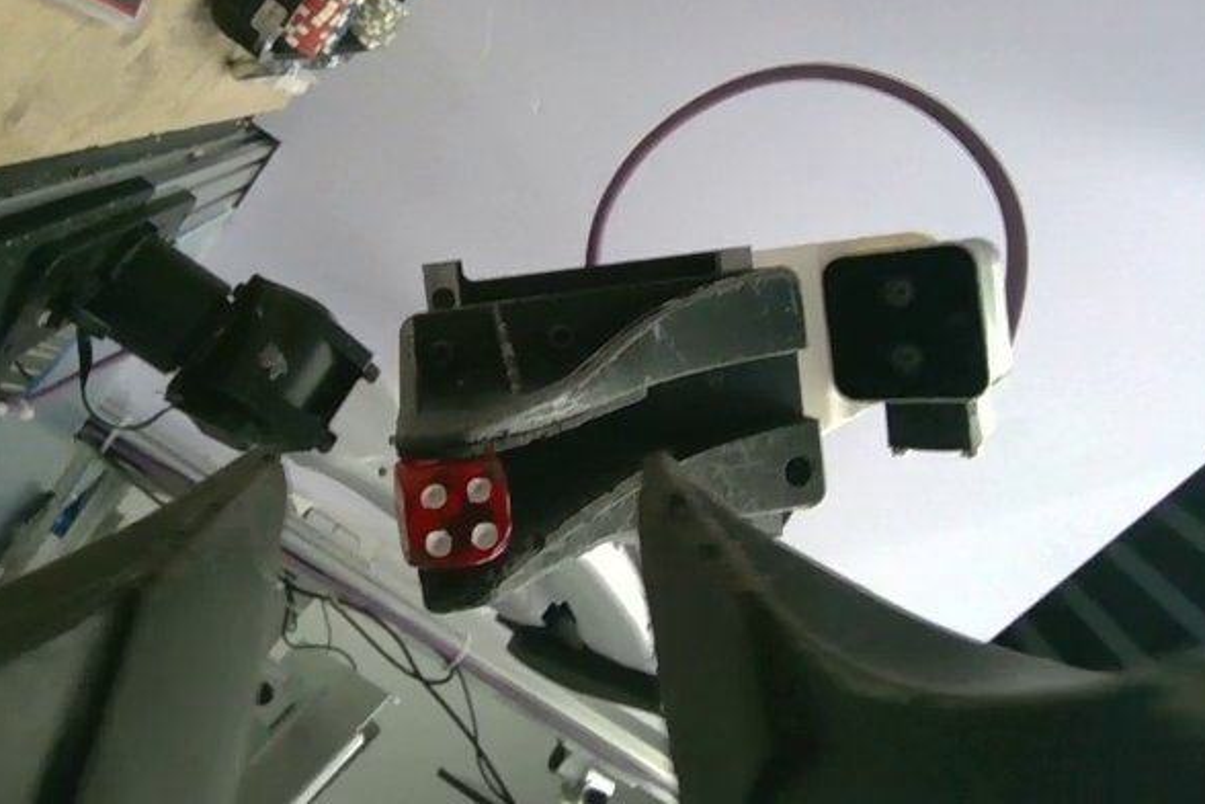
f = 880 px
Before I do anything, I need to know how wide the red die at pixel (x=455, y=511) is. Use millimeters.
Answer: ~20 millimeters.
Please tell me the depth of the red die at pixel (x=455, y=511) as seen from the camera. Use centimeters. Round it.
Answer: ~16 centimeters.
